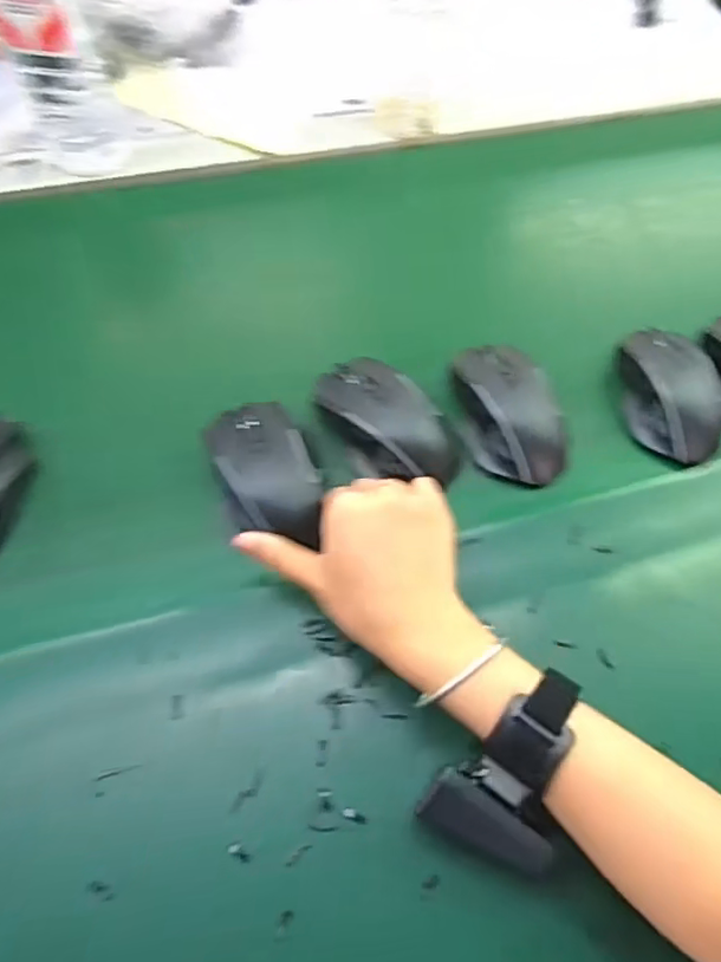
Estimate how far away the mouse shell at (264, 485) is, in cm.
45.6
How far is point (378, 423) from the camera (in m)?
0.471
